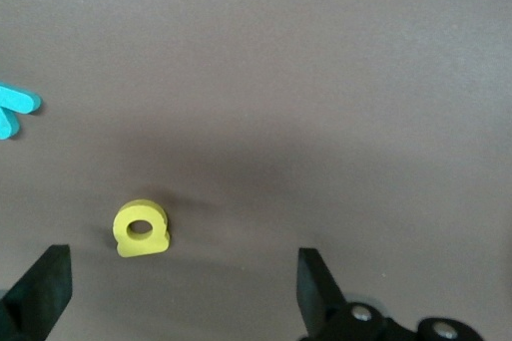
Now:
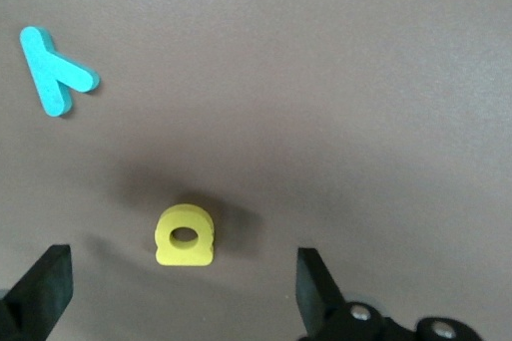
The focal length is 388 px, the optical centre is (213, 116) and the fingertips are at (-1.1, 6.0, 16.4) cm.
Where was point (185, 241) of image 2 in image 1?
[142, 233]
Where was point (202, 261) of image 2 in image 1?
[159, 248]
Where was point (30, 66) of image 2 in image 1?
out of view
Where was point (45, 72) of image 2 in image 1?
out of view
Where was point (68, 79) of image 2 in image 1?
[11, 103]
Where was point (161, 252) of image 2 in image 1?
[121, 246]
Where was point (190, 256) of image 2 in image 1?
[147, 246]
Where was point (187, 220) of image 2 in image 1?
[140, 214]
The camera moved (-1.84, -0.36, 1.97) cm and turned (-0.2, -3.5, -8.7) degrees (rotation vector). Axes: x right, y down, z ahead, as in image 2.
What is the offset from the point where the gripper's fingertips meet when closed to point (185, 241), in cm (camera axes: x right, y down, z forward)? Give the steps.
In image 1: (142, 233)
Lens distortion: small
With the camera's turn undone = (142, 233) rotated by (0.2, 3.5, 8.7) degrees = (150, 220)
Parallax in x = 150 - 185 = -35 px
Pixels from centre = 150 - 213 = -63 px
Depth = (focal length · move right - pixels from centre · move ahead) / parallax = (388 · (-1.84) - (-63) · 1.97) / (-35) = (-713.92 - (-124.11)) / (-35) = -589.81 / (-35) = 16.9 cm
Right of the camera = (x - centre x) · depth / focal length = (185 - 213) · 16.9 / 388 = -1.2 cm
Down from the camera = (y - centre y) · depth / focal length = (241 - 116) · 16.9 / 388 = 5.4 cm
From the fingertips = (right, down, depth) - fingertips = (-1.2, 5.4, 16.9) - (-1.1, 6.0, 16.4) = (-0.1, -0.6, 0.5) cm
Between the fingers? maybe
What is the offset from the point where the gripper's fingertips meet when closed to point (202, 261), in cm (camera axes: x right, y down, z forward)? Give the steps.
In image 1: (159, 248)
Lens distortion: small
With the camera's turn undone = (159, 248) rotated by (0.2, 3.5, 8.7) degrees = (164, 238)
Parallax in x = 164 - 202 = -38 px
Pixels from centre = 164 - 213 = -49 px
Depth = (focal length · move right - pixels from centre · move ahead) / parallax = (388 · (-1.84) - (-49) · 1.97) / (-38) = (-713.92 - (-96.53)) / (-38) = -617.39 / (-38) = 16.2 cm
Right of the camera = (x - centre x) · depth / focal length = (202 - 213) · 16.2 / 388 = -0.5 cm
Down from the camera = (y - centre y) · depth / focal length = (261 - 116) · 16.2 / 388 = 6.1 cm
From the fingertips = (right, down, depth) - fingertips = (-0.5, 6.1, 16.2) - (-1.1, 6.0, 16.4) = (0.6, 0.1, -0.2) cm
Between the fingers? yes
